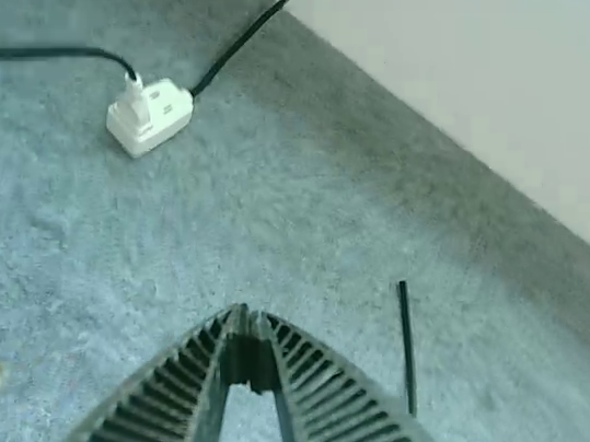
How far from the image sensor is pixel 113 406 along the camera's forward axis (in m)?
0.085

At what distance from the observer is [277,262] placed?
0.324 metres

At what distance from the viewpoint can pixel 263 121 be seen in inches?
14.41

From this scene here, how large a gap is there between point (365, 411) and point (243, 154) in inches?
10.89

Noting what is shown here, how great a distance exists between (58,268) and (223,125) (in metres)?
0.147

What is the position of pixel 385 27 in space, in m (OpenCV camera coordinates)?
(0.073, -0.156, 0.401)

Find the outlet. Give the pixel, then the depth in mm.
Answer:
(150, 115), 293 mm

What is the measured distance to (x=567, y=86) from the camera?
37.1 cm

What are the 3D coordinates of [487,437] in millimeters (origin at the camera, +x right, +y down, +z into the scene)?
(130, 146, 335)

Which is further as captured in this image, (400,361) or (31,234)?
(400,361)

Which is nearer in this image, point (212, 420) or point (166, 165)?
point (212, 420)

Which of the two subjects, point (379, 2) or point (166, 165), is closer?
point (166, 165)

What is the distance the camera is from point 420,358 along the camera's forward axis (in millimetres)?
339

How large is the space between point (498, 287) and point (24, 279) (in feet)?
1.092

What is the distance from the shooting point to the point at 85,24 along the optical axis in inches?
13.30

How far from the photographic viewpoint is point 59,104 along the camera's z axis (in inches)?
12.08

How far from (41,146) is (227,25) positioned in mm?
176

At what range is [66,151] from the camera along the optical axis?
0.973 ft
